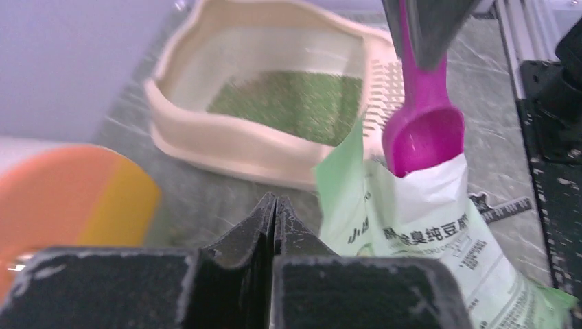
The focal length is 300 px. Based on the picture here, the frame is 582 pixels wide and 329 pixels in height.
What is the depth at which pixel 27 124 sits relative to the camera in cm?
42.1

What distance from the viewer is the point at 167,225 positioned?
36.6 centimetres

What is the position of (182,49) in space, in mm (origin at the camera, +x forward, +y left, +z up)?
(434, 159, 173)

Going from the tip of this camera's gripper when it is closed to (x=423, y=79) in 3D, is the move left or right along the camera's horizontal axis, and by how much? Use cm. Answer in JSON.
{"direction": "right", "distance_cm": 9.0}

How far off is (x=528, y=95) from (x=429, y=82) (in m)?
0.412

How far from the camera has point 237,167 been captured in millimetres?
371

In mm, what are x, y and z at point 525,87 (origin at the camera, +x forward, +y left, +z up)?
(478, -384, 129)

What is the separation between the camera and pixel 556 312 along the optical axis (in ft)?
0.912

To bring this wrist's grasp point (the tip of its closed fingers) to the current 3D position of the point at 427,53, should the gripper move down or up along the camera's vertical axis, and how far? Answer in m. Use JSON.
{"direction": "up", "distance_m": 0.083}

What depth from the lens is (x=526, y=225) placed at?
0.378 metres

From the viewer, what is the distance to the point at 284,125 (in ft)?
1.598

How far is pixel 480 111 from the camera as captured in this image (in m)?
0.471

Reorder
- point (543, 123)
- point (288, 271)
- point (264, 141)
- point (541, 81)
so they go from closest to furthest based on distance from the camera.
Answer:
1. point (288, 271)
2. point (264, 141)
3. point (543, 123)
4. point (541, 81)

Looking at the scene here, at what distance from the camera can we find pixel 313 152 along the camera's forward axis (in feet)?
1.094

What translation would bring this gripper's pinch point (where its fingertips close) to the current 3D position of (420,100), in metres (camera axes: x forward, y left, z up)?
(0.044, -0.091, 0.061)

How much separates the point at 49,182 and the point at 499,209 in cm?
48.3

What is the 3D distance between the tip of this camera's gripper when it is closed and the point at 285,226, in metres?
0.050

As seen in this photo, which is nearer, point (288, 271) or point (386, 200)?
point (288, 271)

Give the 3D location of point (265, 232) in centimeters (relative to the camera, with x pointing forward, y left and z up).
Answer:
(9.6, 0.8, -2.1)

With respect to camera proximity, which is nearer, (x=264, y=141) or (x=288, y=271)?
(x=288, y=271)

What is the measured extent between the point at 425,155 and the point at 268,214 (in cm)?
15.9

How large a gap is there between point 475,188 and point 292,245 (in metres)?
0.416

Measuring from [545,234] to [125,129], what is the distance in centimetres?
65.7

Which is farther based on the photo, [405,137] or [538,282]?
[538,282]

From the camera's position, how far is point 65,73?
467mm

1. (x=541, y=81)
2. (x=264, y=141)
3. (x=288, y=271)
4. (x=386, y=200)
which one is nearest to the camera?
(x=288, y=271)

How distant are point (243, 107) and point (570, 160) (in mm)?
490
